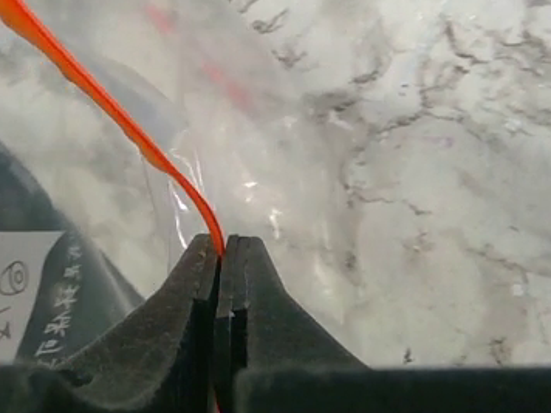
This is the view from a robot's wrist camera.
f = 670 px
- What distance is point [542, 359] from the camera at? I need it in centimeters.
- 29.3 cm
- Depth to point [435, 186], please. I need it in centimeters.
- 32.8 cm
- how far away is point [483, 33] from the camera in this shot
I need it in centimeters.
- 31.6 cm
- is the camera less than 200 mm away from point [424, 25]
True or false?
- False
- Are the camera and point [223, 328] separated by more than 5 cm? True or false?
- True
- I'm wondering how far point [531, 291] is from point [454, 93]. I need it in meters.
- 0.099 m
